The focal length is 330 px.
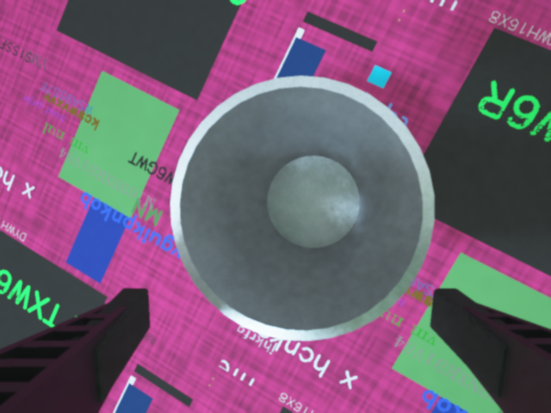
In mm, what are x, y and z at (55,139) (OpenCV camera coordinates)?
(-134, -41, 203)

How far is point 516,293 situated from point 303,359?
0.11 m

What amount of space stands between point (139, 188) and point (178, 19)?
3.81 inches

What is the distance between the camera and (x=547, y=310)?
0.521ft

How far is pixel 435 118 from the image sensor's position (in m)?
0.16

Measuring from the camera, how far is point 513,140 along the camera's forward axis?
158 millimetres

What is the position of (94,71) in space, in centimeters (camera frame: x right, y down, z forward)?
(-10.6, -7.9, 19.6)

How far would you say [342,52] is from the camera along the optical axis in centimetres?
17.0

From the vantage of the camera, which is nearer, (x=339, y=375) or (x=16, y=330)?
(x=339, y=375)

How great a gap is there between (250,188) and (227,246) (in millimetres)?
37

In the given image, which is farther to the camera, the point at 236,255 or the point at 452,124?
the point at 452,124

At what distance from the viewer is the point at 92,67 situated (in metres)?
0.20

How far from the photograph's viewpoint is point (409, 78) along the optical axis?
6.50 inches

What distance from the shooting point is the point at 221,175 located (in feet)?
0.41

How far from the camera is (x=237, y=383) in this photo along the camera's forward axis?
189 mm

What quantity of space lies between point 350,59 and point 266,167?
0.235 feet

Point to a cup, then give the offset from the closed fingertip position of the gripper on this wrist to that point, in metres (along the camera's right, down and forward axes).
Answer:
(302,208), offset (0.009, -0.032, 0.066)

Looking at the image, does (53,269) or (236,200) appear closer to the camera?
(236,200)
